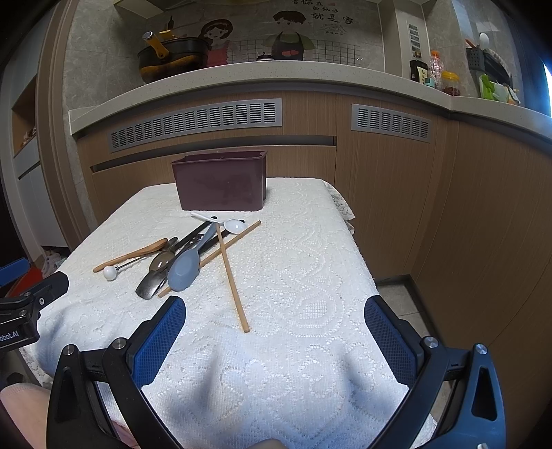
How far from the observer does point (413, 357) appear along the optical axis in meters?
0.056

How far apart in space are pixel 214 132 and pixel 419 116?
61.8cm

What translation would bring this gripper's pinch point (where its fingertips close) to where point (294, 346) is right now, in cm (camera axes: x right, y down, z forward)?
(1.6, 6.5, 4.3)

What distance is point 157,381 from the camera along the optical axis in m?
0.132

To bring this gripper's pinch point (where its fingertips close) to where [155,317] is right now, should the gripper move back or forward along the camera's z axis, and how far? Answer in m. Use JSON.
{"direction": "back", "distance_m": 0.046}

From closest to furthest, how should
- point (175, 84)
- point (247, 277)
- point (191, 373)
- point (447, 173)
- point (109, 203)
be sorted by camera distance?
point (191, 373)
point (247, 277)
point (175, 84)
point (447, 173)
point (109, 203)

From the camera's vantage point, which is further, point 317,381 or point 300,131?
point 300,131

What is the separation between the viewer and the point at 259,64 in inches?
15.95

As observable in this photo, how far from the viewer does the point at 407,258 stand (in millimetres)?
742

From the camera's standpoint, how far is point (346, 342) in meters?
0.171

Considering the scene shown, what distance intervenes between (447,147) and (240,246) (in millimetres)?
722

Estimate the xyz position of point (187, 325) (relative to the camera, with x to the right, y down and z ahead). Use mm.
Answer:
(-89, 93, 190)

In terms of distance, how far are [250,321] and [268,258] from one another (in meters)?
0.103

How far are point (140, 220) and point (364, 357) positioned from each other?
0.459 m

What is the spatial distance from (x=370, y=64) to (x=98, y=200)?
4.785 feet

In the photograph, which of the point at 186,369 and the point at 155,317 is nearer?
the point at 155,317

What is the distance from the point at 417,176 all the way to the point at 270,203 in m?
0.513

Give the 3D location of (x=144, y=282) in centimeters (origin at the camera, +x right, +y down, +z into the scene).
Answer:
(-16.9, 6.2, 23.4)

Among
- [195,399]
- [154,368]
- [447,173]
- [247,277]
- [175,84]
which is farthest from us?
[447,173]

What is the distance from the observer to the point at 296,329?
0.188 m

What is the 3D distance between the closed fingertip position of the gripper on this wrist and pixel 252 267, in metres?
0.142

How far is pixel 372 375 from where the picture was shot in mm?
138

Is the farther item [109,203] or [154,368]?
[109,203]

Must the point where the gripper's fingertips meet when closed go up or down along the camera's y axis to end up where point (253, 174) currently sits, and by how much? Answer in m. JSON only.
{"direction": "up", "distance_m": 0.143}

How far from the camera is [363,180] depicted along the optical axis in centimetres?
58.8

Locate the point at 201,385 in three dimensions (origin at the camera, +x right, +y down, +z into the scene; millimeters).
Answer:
(-61, 126, 136)

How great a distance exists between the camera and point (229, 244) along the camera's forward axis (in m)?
0.309
